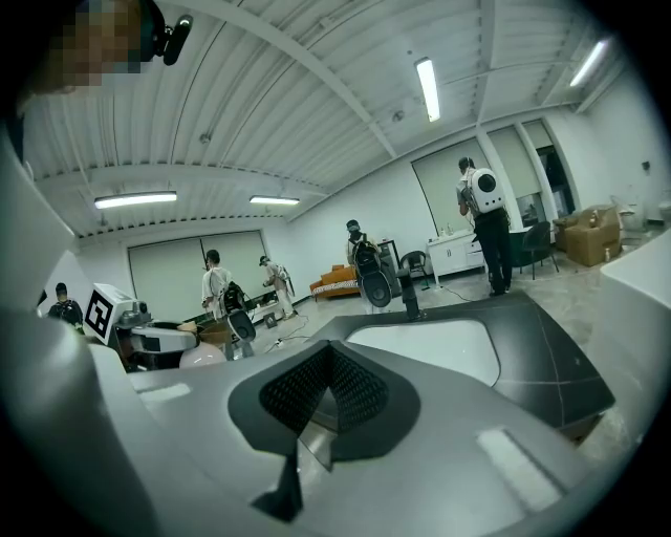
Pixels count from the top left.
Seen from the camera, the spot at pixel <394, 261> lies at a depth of 279.3 centimetres.
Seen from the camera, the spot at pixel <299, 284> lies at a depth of 503.3 centimetres.
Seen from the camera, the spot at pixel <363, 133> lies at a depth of 215.3 centimetres.
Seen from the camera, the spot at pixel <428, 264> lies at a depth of 298.9 centimetres.
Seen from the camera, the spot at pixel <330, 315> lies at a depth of 296.8 centimetres.
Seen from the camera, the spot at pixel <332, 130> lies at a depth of 193.2 centimetres.
